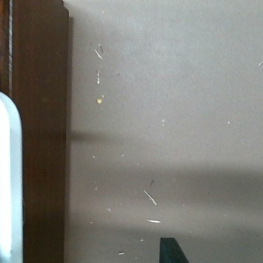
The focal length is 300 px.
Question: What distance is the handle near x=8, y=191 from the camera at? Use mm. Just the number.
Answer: 135

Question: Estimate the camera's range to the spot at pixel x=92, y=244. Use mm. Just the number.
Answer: 298

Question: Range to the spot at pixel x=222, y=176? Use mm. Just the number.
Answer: 275

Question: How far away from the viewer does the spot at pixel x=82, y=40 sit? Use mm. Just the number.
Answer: 281

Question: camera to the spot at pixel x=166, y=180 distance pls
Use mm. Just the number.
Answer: 282

